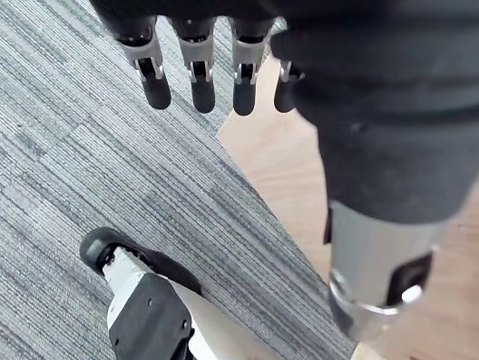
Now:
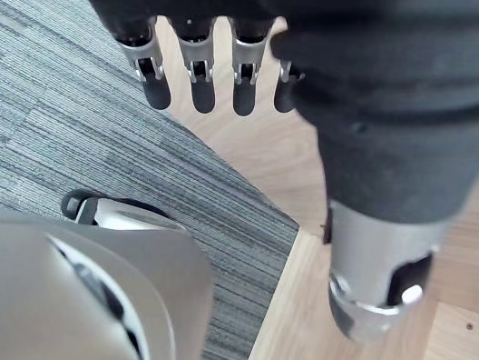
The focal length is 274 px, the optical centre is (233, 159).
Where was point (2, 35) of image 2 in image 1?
[70, 39]
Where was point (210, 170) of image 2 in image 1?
[262, 235]
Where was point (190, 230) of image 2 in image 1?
[224, 311]
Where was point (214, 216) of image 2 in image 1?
[256, 298]
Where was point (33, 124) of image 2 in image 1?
[76, 141]
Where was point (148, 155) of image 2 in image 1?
[194, 201]
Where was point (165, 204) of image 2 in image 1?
[201, 268]
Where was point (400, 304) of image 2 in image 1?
on the gripper
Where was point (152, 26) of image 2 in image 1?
on the gripper
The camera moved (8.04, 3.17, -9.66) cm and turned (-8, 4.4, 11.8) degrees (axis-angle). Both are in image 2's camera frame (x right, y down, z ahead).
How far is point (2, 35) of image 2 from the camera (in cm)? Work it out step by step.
Match in image 1: (70, 39)
Lens distortion: small
With the camera's turn undone = (70, 39) rotated by (8, -4.4, -11.8) degrees = (-1, 26)
Disparity in y = 26 − 35 = -9 px, too small to triangulate
Estimated depth ≈ 50.2 cm
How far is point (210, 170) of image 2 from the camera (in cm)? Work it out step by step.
Match in image 1: (262, 235)
Lens distortion: small
With the camera's turn undone = (262, 235) rotated by (8, -4.4, -11.8) degrees = (251, 190)
Disparity in x = 251 − 210 = 41 px
Pixels from centre = 251 − 233 = 18 px
Depth = (focal length × move right − pixels from centre × move ahead) ÷ disparity = (274 × 8.04 − 18 × (-9.66)) ÷ 41 = (2202.96 − (-173.88)) ÷ 41 = 2376.84 ÷ 41 = 58.0 cm
